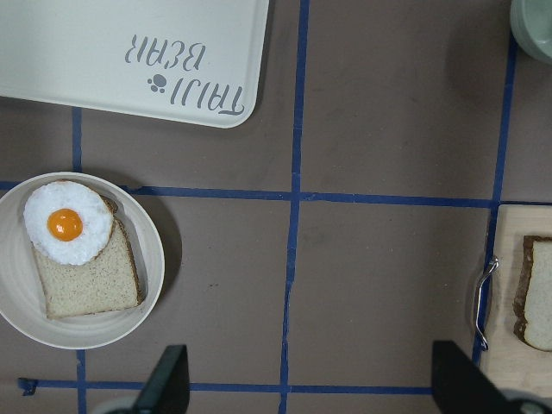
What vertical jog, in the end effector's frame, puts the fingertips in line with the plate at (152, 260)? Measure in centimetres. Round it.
You'd move 4 cm down.
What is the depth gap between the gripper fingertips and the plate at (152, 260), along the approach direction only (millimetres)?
293 mm from the fingertips.
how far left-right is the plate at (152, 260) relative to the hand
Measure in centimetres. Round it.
My estimate is 16 cm to the left.
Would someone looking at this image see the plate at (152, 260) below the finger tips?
No.
